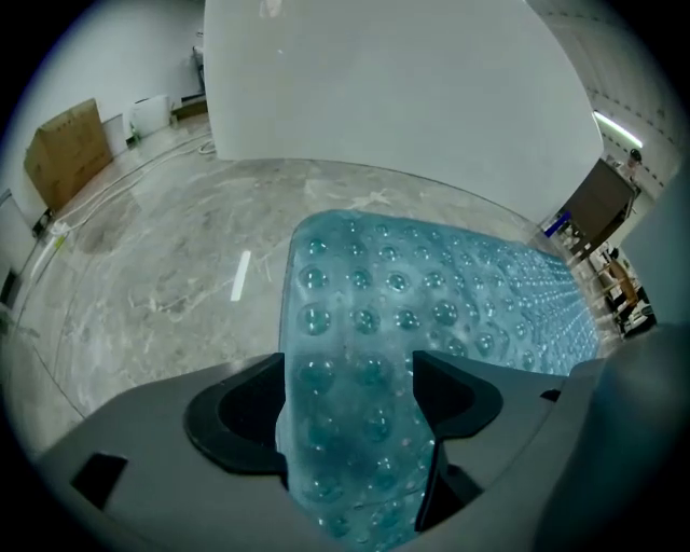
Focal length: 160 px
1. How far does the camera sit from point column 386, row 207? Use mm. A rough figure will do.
253 millimetres.
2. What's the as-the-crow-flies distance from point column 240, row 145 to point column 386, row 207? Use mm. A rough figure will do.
Around 339 millimetres.
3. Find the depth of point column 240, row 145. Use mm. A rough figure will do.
257 millimetres.
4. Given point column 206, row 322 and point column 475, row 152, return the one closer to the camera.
I'd say point column 206, row 322.
